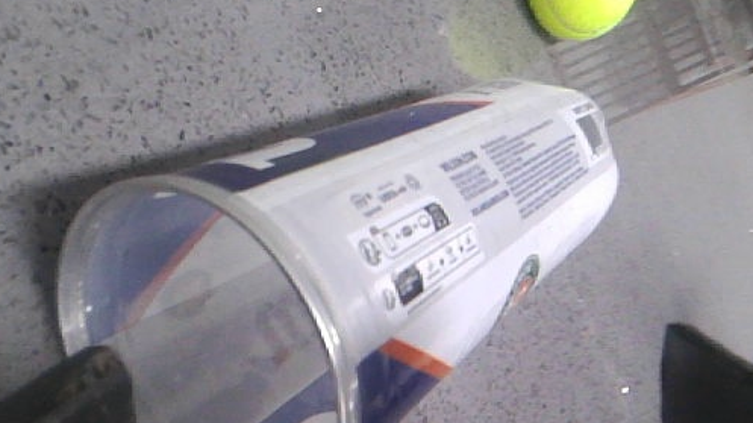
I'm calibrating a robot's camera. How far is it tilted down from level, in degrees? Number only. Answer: 36
